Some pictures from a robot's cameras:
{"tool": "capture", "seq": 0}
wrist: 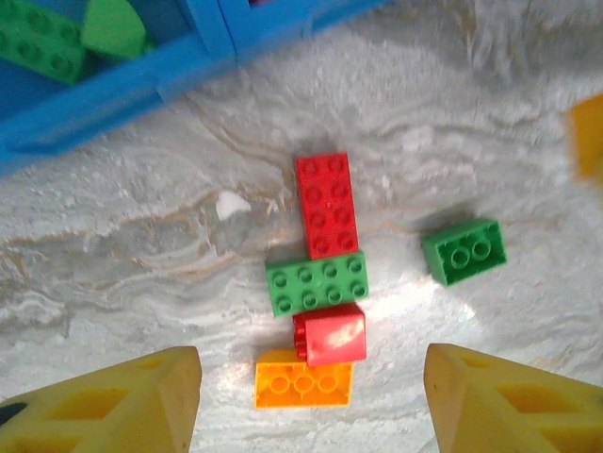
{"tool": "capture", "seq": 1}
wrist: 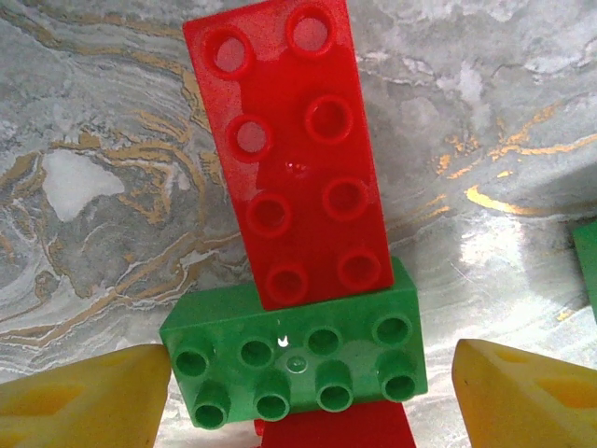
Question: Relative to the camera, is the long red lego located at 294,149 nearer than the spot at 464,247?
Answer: Yes.

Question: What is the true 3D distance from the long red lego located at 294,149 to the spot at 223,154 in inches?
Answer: distance from the long red lego located at 294,149 to the spot at 223,154 is roughly 0.6 inches

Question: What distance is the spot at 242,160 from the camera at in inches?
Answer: The distance from the camera to the spot at 242,160 is 3.0 inches.

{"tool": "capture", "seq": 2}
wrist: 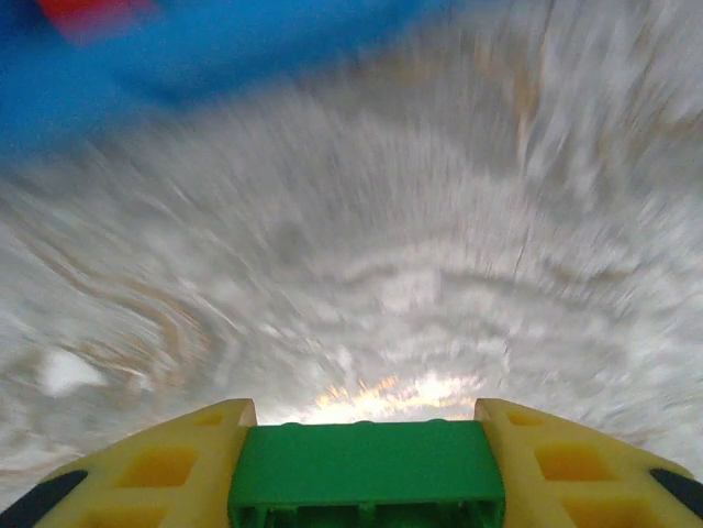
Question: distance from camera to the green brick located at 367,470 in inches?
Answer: From the lens, the green brick located at 367,470 is about 3.1 inches away.

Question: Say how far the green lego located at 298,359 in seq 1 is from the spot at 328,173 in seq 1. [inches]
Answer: The distance from the green lego located at 298,359 in seq 1 to the spot at 328,173 in seq 1 is 1.9 inches.

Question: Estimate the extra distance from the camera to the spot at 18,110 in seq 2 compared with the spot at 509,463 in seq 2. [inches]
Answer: The depth of the spot at 18,110 in seq 2 exceeds that of the spot at 509,463 in seq 2 by 0.8 inches.

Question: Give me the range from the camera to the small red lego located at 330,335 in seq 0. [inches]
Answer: Looking through the camera, the small red lego located at 330,335 in seq 0 is about 9.0 inches away.

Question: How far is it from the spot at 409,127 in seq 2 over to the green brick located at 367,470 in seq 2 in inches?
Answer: The distance from the spot at 409,127 in seq 2 to the green brick located at 367,470 in seq 2 is 4.6 inches.

